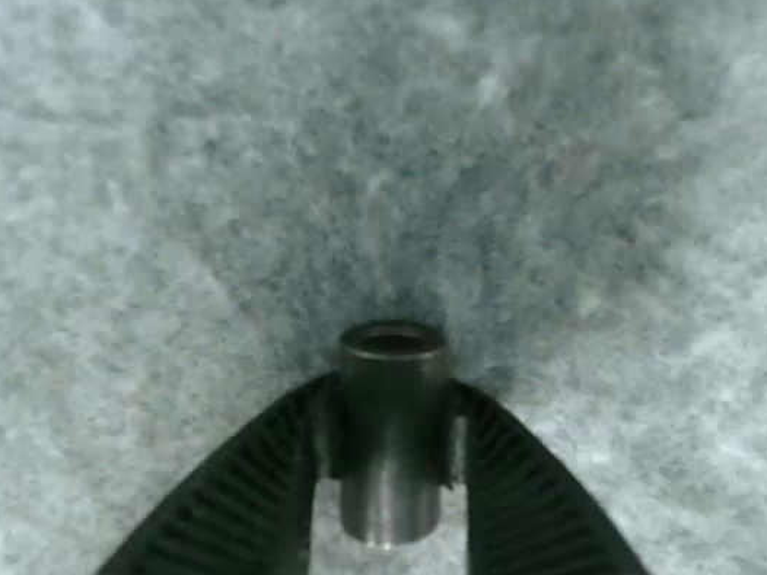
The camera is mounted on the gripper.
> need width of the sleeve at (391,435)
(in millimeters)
Just about 24 mm.
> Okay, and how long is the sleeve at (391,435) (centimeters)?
3.6 cm or so.
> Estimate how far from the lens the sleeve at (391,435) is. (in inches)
I'd say 4.0 in.
